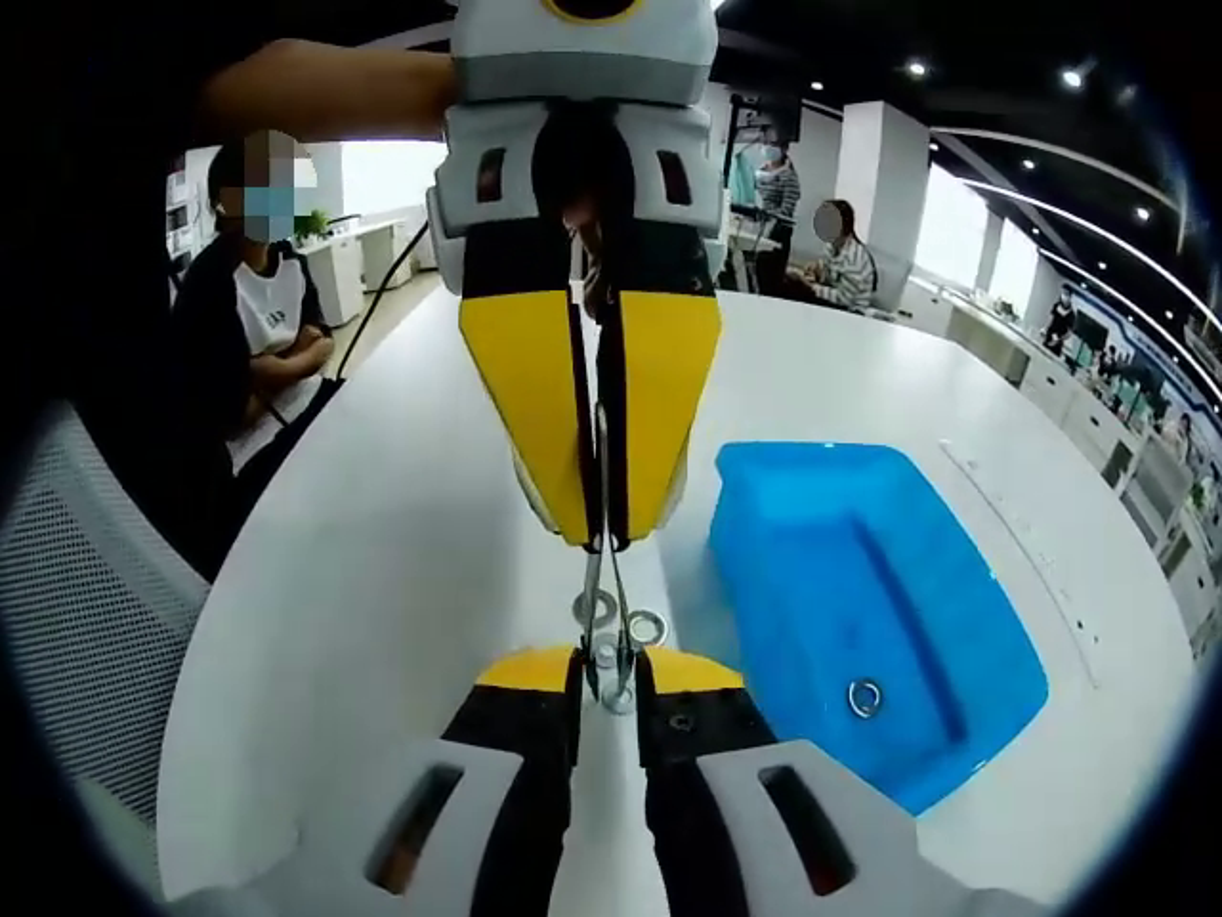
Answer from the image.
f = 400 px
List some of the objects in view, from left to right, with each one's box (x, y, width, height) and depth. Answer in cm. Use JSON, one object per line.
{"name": "green potted plant", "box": [294, 208, 34, 38], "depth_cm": 224.3}
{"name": "white cabinet", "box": [304, 237, 59, 90], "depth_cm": 223.8}
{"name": "white cabinet", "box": [359, 222, 53, 70], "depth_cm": 296.7}
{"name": "white cabinet", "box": [403, 206, 34, 63], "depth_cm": 364.5}
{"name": "metal ring", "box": [590, 632, 29, 39], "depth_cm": 15.4}
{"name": "metal ring", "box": [601, 684, 35, 32], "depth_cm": 13.5}
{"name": "blue plastic tray", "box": [710, 443, 338, 371], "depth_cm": 15.6}
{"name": "gray mesh chair", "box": [865, 250, 46, 71], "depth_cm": 173.7}
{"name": "white cabinet", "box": [894, 279, 59, 57], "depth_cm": 224.4}

